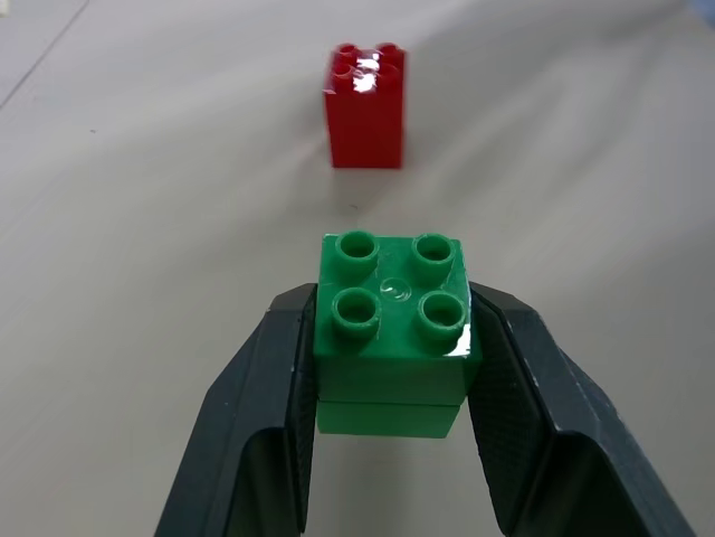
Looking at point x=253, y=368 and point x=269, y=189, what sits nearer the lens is point x=253, y=368.
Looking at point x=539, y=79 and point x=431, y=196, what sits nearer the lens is point x=431, y=196.
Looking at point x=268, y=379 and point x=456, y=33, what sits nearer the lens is point x=268, y=379.
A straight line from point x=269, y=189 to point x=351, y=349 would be 13.2cm long.
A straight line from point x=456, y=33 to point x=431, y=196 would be 14.0cm long.
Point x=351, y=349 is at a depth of 7.9cm.
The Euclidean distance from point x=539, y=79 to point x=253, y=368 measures 22.0cm.
